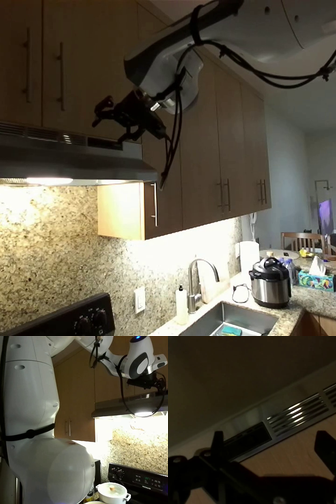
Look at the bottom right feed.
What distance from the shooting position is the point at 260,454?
0.252 meters

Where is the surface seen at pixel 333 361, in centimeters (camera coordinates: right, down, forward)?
(12.1, -8.7, 26.8)

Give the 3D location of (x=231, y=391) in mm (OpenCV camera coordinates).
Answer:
(-27, -37, 225)

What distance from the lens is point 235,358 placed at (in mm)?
190

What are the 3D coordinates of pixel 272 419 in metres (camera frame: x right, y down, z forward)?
(0.030, -0.001, 0.259)

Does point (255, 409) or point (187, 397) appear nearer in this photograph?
point (187, 397)

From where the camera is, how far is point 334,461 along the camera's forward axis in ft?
0.448

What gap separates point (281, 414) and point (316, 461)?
8.2 cm

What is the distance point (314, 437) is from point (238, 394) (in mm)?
125

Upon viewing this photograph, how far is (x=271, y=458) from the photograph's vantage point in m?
0.251

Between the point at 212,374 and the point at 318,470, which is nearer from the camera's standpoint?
the point at 212,374

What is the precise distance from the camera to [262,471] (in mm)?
249

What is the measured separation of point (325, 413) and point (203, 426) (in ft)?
0.588

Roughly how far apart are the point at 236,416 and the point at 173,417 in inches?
3.56

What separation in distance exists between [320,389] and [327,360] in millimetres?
44

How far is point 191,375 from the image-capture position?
180mm

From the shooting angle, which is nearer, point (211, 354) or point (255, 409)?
point (211, 354)

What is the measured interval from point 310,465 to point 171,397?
204 millimetres

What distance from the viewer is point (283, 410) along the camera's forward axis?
26.0 cm

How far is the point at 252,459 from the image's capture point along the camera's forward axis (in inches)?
9.92

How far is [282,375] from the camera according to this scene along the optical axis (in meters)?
0.244
